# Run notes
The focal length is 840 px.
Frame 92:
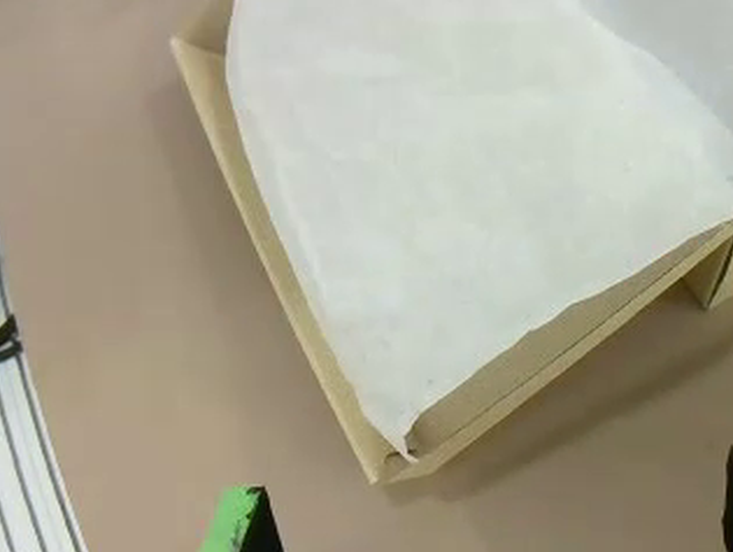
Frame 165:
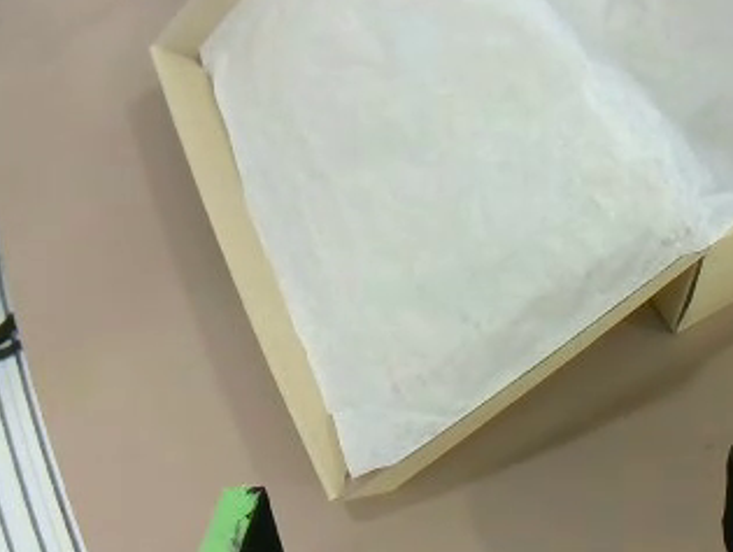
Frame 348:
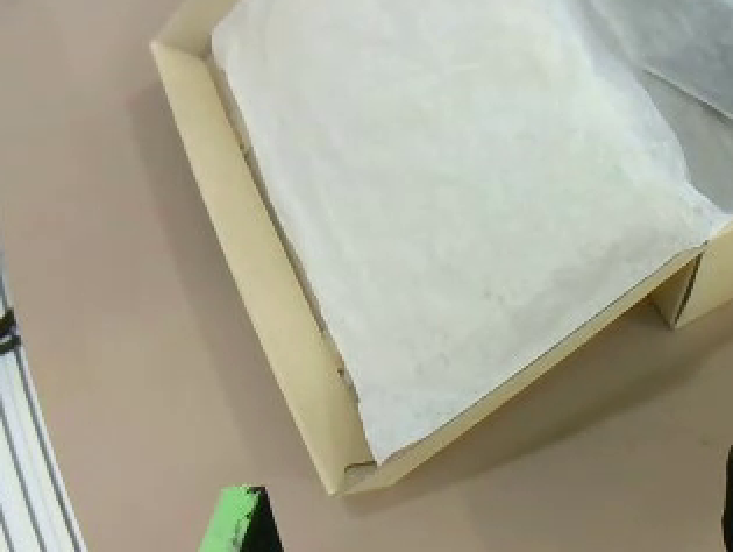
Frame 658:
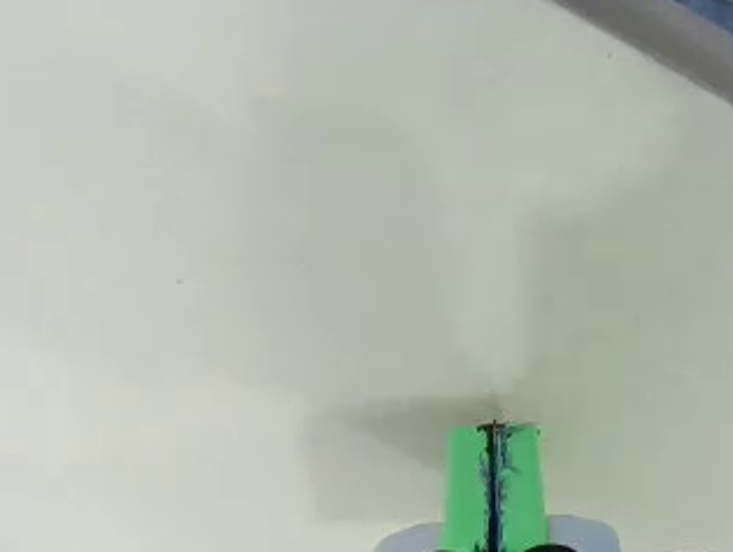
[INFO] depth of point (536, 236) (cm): 15.0
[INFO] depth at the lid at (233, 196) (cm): 15.9
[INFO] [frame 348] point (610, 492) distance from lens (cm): 41.3
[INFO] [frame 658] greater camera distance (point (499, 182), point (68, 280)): point (68, 280)
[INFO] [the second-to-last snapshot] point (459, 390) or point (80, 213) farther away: point (80, 213)
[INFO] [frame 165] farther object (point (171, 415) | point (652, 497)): point (171, 415)
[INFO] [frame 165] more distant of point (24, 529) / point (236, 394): point (24, 529)
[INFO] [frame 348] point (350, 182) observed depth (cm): 47.5
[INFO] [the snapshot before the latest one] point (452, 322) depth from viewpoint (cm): 42.0
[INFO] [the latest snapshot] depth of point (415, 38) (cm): 14.4
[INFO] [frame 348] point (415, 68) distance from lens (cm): 44.3
